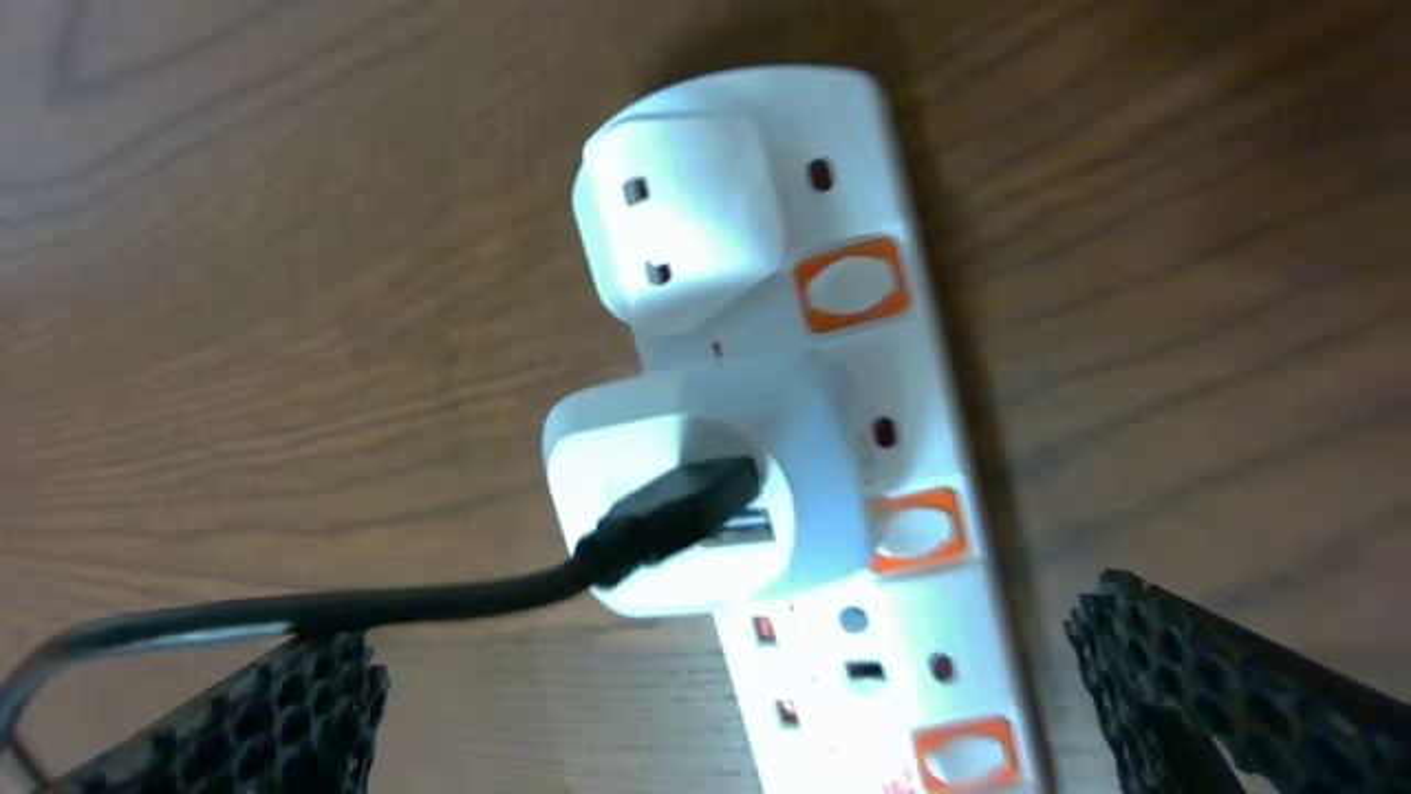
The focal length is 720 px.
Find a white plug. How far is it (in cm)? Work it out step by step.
Location: (688, 223)
Endpoints: (663, 115), (700, 322)
Apparent size = sqrt((700 - 663)^2 + (322 - 115)^2) = 210 px
Actual size: about 4.4 cm
Distance from the camera = focal length * actual size / apparent size = 720 * 4.4 / 210 = 15.1 cm
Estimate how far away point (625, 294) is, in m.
0.164
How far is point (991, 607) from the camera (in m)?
0.157
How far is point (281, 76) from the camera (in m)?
0.231
